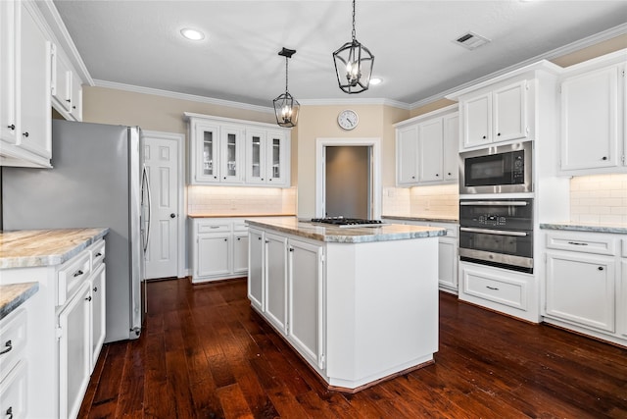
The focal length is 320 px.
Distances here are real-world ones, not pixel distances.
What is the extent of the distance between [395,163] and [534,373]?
3.42 metres

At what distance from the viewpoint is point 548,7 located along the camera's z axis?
2604 mm

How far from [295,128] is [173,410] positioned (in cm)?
411

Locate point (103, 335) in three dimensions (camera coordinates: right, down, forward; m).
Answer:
(-1.47, 0.88, 2.27)

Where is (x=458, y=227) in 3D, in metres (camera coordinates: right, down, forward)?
(1.66, 0.20, 3.71)

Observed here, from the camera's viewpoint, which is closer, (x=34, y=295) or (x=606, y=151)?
(x=34, y=295)

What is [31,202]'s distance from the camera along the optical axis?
2.24 metres

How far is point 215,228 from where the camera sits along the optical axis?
4.50 m

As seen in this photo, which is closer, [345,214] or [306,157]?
[306,157]

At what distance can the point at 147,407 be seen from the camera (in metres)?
1.75

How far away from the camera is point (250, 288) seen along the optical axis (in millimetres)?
3295

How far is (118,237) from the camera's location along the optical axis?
249 centimetres

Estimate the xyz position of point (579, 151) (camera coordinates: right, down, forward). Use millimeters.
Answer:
(2397, -521, 2922)

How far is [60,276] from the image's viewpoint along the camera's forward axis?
54.2 inches

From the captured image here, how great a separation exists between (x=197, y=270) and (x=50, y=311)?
10.3ft

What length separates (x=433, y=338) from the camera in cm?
220

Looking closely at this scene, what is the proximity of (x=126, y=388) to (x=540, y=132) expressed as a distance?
12.4 ft

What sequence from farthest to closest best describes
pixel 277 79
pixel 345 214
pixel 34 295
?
pixel 345 214 → pixel 277 79 → pixel 34 295

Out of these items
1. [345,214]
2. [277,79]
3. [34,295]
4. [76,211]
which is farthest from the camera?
[345,214]

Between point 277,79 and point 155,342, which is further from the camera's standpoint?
point 277,79

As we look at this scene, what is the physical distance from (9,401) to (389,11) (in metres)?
3.23

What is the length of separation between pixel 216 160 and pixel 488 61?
3.66m

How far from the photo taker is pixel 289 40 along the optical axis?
316cm
